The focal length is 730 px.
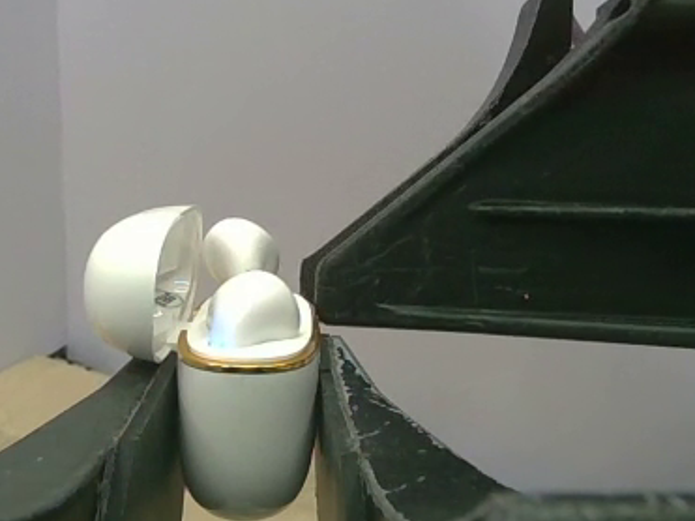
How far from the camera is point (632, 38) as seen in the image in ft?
0.447

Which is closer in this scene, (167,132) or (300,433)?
(300,433)

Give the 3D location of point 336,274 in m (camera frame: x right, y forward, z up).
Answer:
(-0.002, 0.140, -0.003)

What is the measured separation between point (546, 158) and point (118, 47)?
745mm

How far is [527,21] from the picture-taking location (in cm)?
22.3

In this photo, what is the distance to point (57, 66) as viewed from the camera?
827 millimetres

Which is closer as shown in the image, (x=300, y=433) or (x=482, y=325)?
(x=300, y=433)

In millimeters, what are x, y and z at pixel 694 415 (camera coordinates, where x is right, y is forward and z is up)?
(302, 663, -135)

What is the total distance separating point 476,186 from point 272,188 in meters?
0.634

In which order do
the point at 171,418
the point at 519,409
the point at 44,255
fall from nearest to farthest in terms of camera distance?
1. the point at 171,418
2. the point at 519,409
3. the point at 44,255

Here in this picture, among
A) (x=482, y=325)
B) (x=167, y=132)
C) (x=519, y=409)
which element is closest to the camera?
(x=482, y=325)

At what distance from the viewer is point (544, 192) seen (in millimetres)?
142

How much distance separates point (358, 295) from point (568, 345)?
58.9cm

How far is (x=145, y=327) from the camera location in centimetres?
10.6

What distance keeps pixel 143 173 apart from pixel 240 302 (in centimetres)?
75.2

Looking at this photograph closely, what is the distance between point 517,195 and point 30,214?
80.7 cm

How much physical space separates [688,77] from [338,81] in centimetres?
58.3

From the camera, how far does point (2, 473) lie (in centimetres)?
7.7

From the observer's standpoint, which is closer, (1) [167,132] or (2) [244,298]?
(2) [244,298]

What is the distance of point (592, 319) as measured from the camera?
0.142 metres

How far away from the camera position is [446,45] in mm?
654

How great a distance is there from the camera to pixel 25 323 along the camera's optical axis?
86.2 centimetres

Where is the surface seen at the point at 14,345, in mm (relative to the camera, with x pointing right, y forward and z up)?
(-401, 852, -103)
